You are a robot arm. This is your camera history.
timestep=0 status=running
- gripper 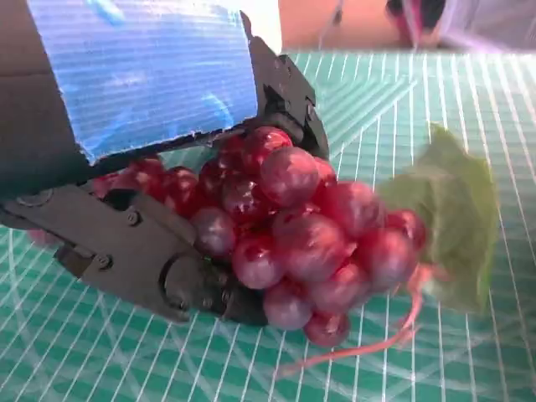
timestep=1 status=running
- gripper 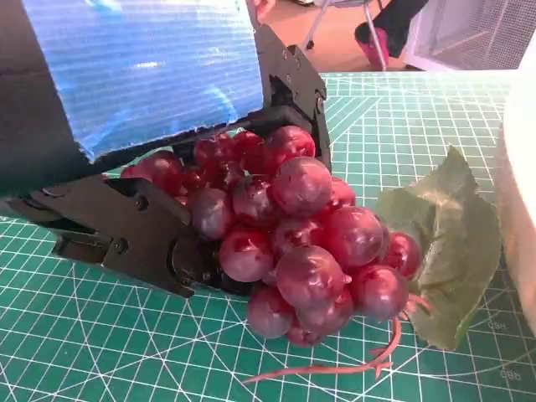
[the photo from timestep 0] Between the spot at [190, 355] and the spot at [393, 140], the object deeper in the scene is the spot at [393, 140].
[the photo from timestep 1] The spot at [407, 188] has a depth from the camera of 16.7 cm.
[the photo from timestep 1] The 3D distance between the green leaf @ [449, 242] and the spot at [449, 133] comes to 9.1 cm.
